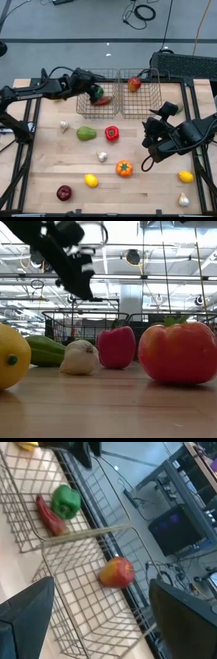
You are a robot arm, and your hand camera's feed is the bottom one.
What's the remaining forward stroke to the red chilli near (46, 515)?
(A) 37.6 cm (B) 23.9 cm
(A)
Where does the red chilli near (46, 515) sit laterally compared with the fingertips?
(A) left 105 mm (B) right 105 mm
(A)
